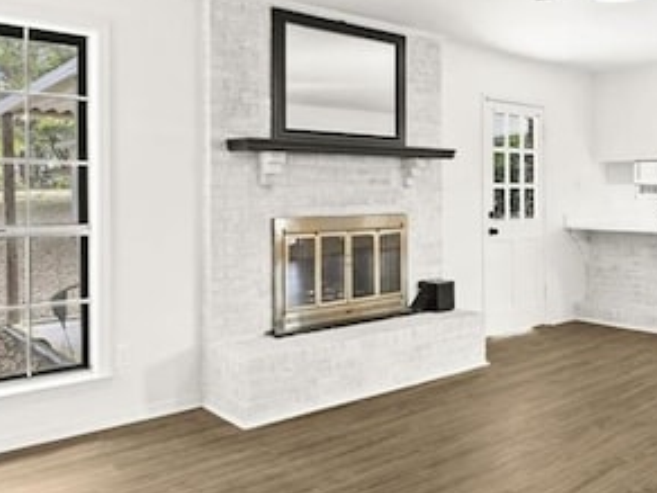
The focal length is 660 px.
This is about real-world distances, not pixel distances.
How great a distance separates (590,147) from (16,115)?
5.32m

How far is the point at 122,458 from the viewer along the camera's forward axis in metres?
3.52

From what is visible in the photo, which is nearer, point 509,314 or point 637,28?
point 637,28

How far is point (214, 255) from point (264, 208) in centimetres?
45

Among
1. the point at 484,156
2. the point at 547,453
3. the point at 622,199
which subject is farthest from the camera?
the point at 622,199

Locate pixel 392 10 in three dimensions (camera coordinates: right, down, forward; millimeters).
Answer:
(452, -1637, 4428)

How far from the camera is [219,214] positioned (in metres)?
4.16

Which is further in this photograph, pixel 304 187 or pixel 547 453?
pixel 304 187

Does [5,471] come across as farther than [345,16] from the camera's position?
No

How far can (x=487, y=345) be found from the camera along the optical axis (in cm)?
559

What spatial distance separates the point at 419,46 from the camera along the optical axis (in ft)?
16.4

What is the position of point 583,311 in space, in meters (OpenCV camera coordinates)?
(2.63, 0.66, 6.60)

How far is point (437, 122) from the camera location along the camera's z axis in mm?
5173

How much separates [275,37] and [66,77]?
1265mm

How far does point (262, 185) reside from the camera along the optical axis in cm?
431

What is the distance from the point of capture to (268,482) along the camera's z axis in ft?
10.3

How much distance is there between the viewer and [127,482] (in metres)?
3.22

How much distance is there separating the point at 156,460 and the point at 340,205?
2026 millimetres

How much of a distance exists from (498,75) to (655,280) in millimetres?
2455

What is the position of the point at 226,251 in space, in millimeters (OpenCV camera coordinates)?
(-608, 12, 4180)

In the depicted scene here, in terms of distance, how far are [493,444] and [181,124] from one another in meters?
2.55

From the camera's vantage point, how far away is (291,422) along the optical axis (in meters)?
3.94

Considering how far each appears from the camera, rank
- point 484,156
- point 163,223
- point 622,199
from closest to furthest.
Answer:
point 163,223, point 484,156, point 622,199
